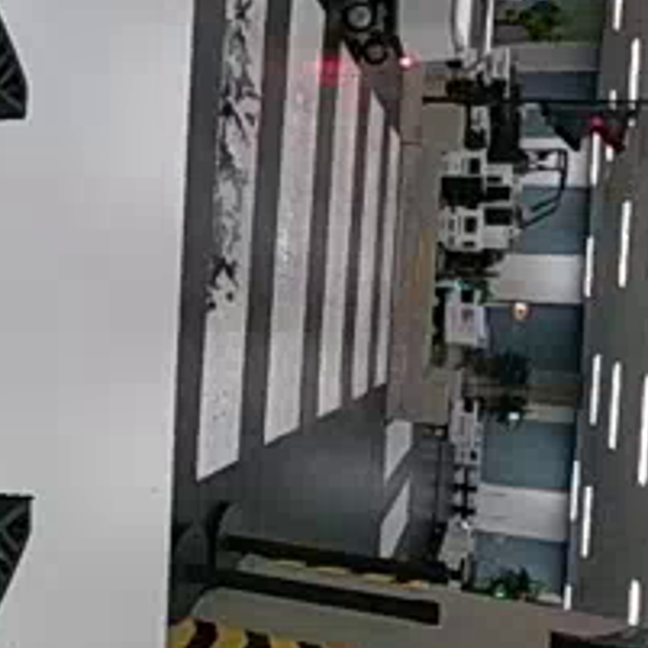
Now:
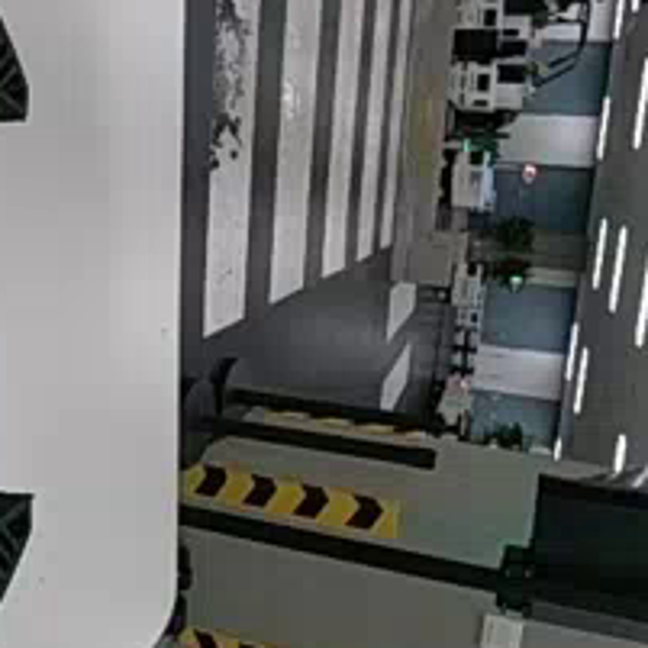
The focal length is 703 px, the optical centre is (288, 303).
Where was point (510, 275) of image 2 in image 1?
[508, 412]
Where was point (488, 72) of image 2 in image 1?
[475, 215]
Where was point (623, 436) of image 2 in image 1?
[636, 584]
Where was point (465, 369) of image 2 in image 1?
[466, 509]
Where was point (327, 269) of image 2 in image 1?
[322, 408]
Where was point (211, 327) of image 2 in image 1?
[204, 469]
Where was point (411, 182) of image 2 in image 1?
[404, 320]
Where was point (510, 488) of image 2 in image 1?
[520, 647]
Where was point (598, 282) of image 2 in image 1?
[595, 418]
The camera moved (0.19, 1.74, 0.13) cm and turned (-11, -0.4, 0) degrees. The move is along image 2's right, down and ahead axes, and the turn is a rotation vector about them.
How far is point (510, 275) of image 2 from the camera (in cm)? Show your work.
In image 1: (508, 412)
Lens distortion: small
With the camera's turn undone = (508, 412) rotated by (11, 0.4, 0) degrees = (511, 276)
Shift in x = 511 - 510 = 1 px, too small to triangulate
Depth: about 1275.0 cm
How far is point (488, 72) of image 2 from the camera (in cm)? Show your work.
In image 1: (475, 215)
Lens distortion: small
With the camera's turn undone = (475, 215) rotated by (11, 0.4, 0) degrees = (489, 72)
Shift in x = 489 - 488 = 1 px, too small to triangulate
Depth: about 851.1 cm
